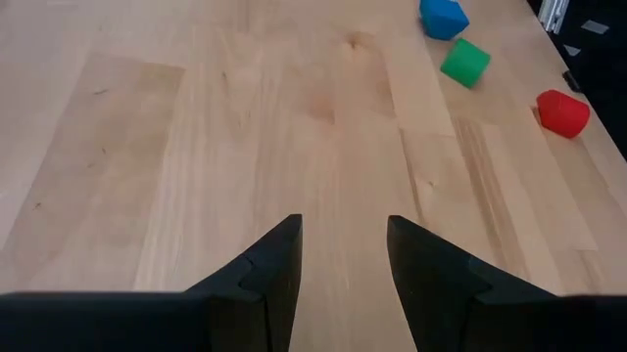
(1) Trimming the picture from its left side, which would disappear sooner: the small red block at [564, 112] or the green block at [466, 60]?
Solution: The green block
(2) Suppose this picture is shown in a mirrored, selfie-style preview. Does the small red block at [564, 112] appear on the left or right side of the cyan block at [445, 20]?
Solution: Left
(3) Rotate the picture 90 degrees anticlockwise: which edge, top or bottom, is the green block at [466, 60] now closer to?
Solution: Top
